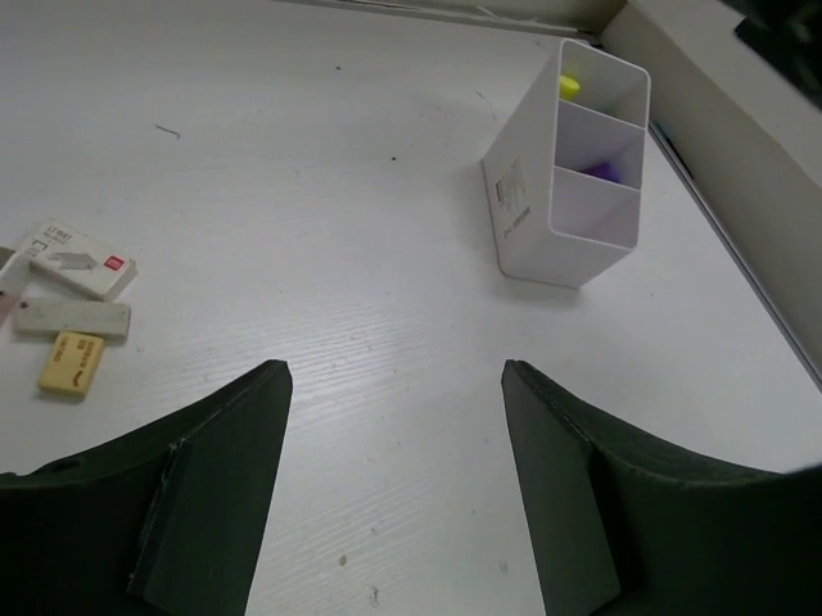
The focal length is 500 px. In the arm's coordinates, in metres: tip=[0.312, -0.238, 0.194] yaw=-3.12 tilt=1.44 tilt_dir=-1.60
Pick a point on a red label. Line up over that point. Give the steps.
Red label: pixel (114, 263)
Where the gripper would land: (285, 491)
Offset right in the image ~ -0.121 m
Offset up in the image ~ 0.118 m
Image right, in the arm's axes = (cos(yaw), sin(yaw)) = (cos(-3.12), sin(-3.12)) = (-1.000, -0.022)
Image up, in the arm's axes = (-sin(yaw), cos(yaw)) = (0.022, -1.000)
Move = offset right * image right + offset up * image up = -0.121 * (-1.000, -0.022) + 0.118 * (0.022, -1.000) = (0.124, -0.115) m
Target = tip + move = (0.312, -0.238) + (0.124, -0.115) = (0.436, -0.353) m
Distance to move = sqrt(0.124**2 + (-0.115)**2) = 0.169 m
Lined up before moving (within 0.02 m)? 0.169 >= 0.02, so no
